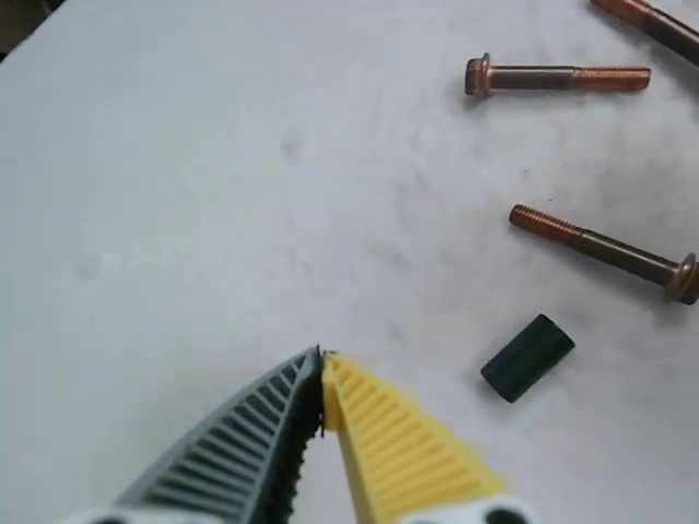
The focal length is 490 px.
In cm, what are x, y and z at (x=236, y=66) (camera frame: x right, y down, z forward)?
(-6.6, -11.4, 28.6)

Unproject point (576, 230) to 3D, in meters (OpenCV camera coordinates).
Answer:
(0.089, -0.012, 0.196)

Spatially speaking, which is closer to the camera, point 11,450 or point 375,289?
point 375,289

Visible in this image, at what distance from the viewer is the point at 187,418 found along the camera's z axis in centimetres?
25.1

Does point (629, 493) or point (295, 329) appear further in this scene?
point (295, 329)

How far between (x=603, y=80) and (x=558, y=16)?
1.67 inches

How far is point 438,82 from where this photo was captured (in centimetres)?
23.9

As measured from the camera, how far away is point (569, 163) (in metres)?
0.21

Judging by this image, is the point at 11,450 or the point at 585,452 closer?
the point at 585,452

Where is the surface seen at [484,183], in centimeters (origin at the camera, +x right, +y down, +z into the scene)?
(6.0, -3.5, 22.1)

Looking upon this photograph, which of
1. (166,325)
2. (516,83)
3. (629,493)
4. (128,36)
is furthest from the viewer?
(128,36)

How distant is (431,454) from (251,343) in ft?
0.56

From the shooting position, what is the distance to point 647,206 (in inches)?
7.70

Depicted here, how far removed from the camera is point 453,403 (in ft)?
0.68

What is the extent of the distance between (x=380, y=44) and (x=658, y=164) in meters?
0.14

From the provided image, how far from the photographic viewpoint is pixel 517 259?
209mm

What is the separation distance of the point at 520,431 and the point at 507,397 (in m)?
0.02

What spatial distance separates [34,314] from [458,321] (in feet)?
0.84

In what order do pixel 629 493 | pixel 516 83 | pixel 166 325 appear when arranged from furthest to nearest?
pixel 166 325
pixel 516 83
pixel 629 493

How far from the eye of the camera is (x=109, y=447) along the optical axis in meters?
0.26

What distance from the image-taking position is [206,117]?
0.938 feet

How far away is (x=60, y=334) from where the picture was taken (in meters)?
0.29

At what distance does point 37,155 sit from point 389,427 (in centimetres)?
33.8
